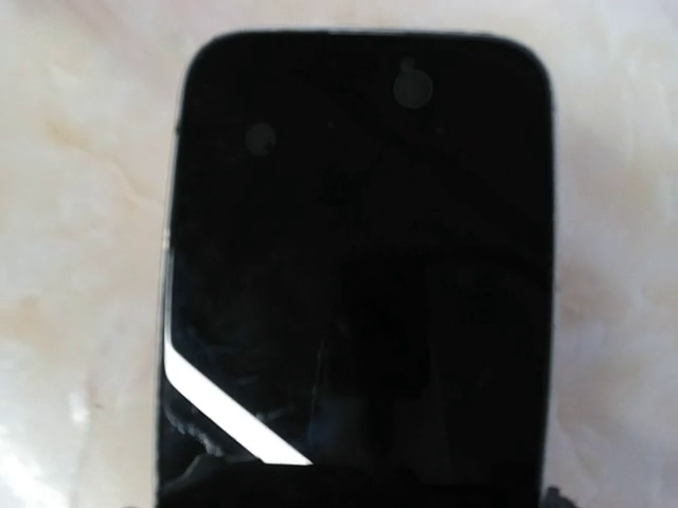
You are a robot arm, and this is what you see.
The surface at 207,308 sits 0.092 meters from the camera.
The surface at 247,479 sits 0.089 meters from the camera.
The surface at 637,406 sits 0.144 meters from the camera.
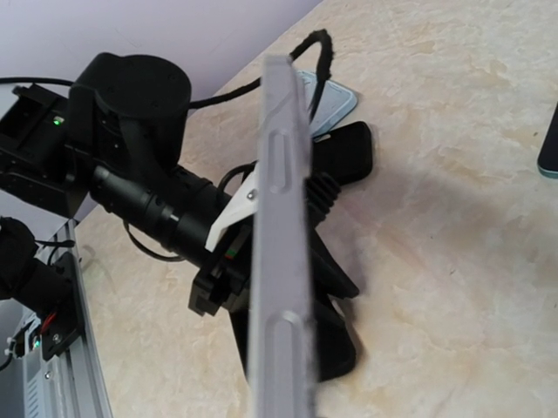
The surface at 517,341 sits 0.239 meters from the camera.
The surface at 412,157 sits 0.386 meters from the camera.
The surface at 442,157 sits 0.367 meters from the camera.
